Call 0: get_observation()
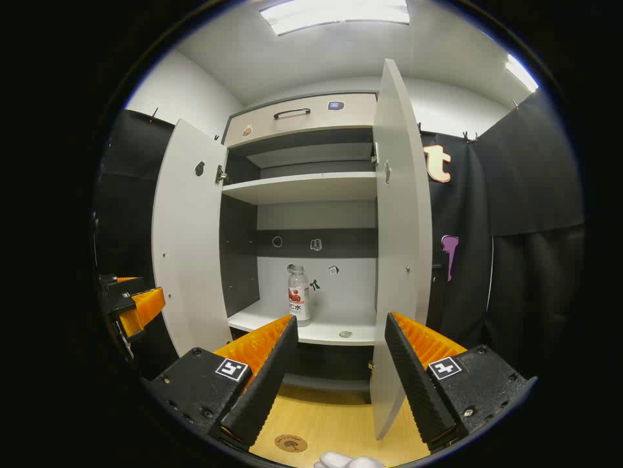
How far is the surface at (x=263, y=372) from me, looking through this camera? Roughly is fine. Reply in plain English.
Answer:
The depth is 7 centimeters.
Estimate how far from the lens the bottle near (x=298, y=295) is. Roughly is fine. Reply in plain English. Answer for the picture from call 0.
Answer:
53 centimeters.
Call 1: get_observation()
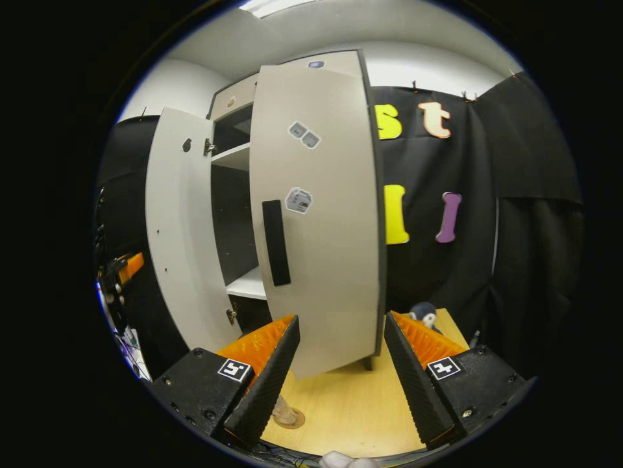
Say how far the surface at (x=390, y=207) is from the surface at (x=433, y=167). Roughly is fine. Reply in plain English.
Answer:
The distance is about 33 centimeters.
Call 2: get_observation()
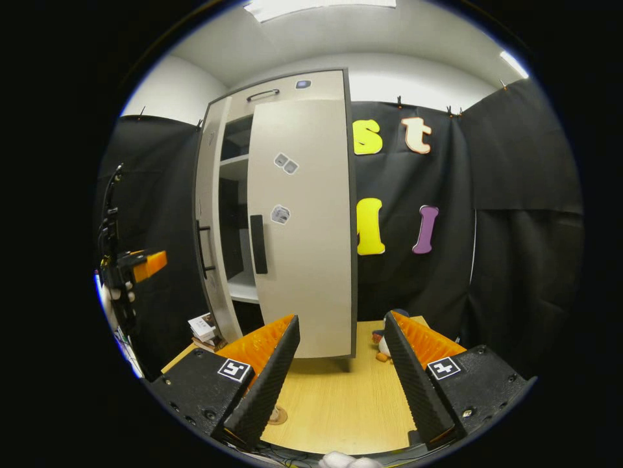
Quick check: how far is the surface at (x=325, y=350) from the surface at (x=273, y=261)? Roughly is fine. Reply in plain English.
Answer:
Somewhere around 33 centimeters.
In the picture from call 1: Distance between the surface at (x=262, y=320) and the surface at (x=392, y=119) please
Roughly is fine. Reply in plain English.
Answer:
~120 centimeters
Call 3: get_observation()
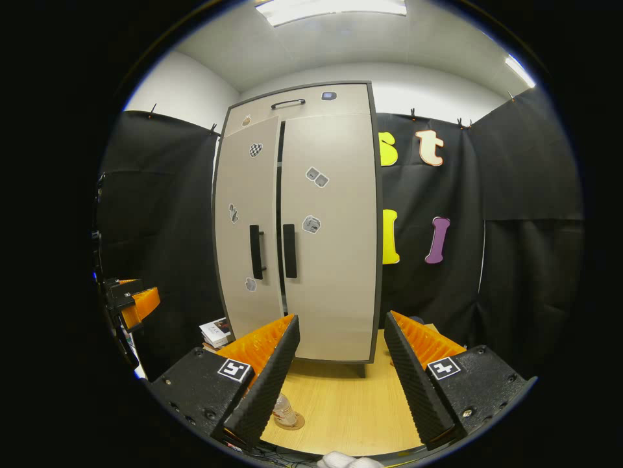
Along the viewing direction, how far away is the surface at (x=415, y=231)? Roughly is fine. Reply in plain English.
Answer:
The surface at (x=415, y=231) sits about 91 centimeters away.
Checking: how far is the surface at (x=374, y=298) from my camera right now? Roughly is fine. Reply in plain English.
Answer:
Approximately 46 centimeters.
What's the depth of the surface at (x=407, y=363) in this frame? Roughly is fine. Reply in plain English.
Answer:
The camera is 7 centimeters from the surface at (x=407, y=363).
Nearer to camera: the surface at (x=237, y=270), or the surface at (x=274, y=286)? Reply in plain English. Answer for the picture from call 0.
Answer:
Going with the surface at (x=237, y=270).
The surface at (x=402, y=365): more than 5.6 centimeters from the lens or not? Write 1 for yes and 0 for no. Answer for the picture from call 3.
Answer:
1
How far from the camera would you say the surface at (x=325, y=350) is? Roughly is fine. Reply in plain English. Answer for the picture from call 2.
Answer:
I'd estimate 48 centimeters.
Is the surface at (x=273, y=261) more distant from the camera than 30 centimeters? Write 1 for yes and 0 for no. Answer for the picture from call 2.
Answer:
1
